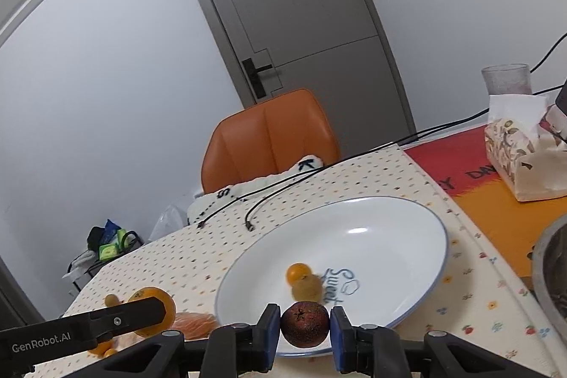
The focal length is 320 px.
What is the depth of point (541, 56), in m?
0.533
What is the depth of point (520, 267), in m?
0.219
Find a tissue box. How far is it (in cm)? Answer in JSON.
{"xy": [537, 165], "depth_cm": 26.0}
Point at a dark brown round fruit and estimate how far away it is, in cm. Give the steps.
Pixel: (306, 320)
Endpoints: (304, 301), (304, 348)
Apparent size = 348 − 301 = 47 px
True size ≈ 1.9 cm
Depth = focal length × true size / apparent size = 320 × 1.9 / 47 = 12.9 cm
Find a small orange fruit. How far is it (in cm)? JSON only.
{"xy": [296, 271], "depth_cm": 28.9}
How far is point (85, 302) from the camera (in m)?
0.504
